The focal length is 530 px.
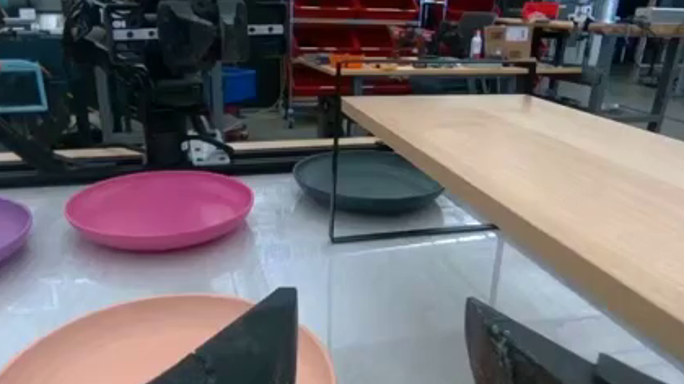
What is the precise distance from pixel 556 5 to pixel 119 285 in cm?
382.6

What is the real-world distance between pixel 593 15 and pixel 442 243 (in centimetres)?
316.8

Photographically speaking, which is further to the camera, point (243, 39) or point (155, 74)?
point (155, 74)

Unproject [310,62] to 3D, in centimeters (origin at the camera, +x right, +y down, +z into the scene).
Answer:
(-19.1, -76.6, 316.4)

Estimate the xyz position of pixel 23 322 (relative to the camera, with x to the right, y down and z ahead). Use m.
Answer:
(-0.235, 0.097, 0.374)

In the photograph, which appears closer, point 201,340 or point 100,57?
point 201,340

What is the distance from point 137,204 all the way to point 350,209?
0.779 ft

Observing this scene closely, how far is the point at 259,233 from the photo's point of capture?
54.3 cm

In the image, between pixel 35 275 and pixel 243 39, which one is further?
pixel 243 39

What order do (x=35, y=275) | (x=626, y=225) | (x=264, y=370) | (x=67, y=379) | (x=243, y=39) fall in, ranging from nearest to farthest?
1. (x=264, y=370)
2. (x=626, y=225)
3. (x=67, y=379)
4. (x=35, y=275)
5. (x=243, y=39)

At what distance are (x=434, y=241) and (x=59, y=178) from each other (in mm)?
465

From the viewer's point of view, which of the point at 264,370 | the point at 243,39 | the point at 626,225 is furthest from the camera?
the point at 243,39

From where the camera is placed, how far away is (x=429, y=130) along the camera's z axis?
377 millimetres

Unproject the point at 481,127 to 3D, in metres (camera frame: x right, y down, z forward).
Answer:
(0.101, -0.046, 0.390)

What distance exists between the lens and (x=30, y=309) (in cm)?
39.0

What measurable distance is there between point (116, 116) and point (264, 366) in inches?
116.88

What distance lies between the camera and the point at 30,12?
2.280 metres

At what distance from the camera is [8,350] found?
0.343m

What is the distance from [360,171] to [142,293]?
1.256 ft

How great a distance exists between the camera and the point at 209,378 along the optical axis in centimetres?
6.6

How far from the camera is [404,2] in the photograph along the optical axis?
158.25 inches

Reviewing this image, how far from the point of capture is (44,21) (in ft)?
7.487

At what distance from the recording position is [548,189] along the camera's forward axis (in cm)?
27.0
